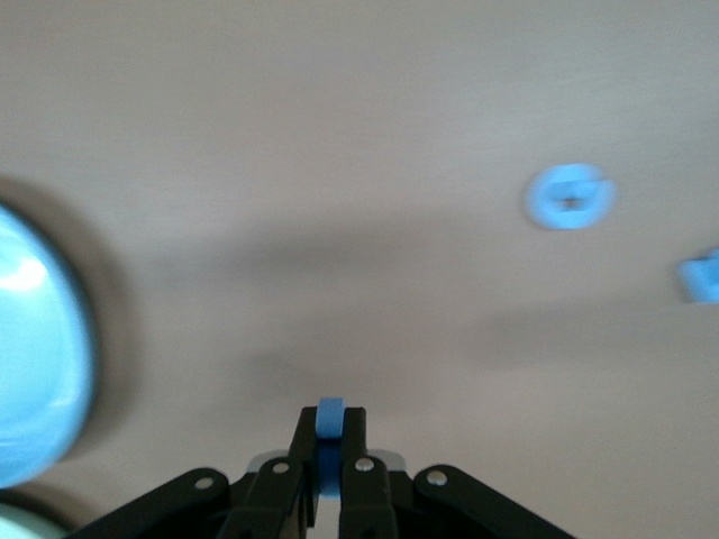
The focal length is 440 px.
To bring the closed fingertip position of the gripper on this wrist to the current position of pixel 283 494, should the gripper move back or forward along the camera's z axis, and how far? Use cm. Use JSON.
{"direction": "back", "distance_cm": 6.0}

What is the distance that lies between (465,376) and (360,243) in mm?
96

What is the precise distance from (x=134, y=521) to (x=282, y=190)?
0.577ft

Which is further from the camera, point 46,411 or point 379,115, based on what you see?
point 46,411

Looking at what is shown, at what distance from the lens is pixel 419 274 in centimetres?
23.8

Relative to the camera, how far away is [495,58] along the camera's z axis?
0.699ft

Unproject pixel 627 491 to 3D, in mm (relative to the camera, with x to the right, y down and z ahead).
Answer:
(151, 125, 245)

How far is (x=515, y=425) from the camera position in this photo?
24.6 centimetres

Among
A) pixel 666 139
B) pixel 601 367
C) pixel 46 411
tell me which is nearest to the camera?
pixel 666 139

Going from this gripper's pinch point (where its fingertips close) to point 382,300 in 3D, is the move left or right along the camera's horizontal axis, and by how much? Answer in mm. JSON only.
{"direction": "right", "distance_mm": 22}

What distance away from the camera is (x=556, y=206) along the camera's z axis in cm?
22.1

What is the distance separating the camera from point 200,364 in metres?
0.266

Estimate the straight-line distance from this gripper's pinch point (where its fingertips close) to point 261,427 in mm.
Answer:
122

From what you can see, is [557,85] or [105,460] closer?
[557,85]

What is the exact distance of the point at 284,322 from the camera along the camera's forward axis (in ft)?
0.831

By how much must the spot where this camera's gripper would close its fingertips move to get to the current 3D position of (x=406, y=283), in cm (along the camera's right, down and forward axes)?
(3.5, -5.3, 7.6)

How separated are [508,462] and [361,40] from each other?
0.806 feet

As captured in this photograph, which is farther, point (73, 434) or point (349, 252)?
point (73, 434)

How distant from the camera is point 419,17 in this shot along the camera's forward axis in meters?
0.214

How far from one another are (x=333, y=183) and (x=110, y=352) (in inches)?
6.99

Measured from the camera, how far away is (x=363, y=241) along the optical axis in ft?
0.783

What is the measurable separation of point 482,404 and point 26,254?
0.285 m

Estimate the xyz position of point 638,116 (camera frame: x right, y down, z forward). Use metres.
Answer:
(0.135, -0.076, 0.210)

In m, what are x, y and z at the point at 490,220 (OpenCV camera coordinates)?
(0.067, -0.027, 0.228)

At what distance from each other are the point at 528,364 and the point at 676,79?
0.519 ft

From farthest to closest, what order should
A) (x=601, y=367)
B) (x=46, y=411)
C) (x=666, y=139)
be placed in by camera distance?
(x=46, y=411) > (x=601, y=367) > (x=666, y=139)

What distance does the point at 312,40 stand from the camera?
0.731 ft
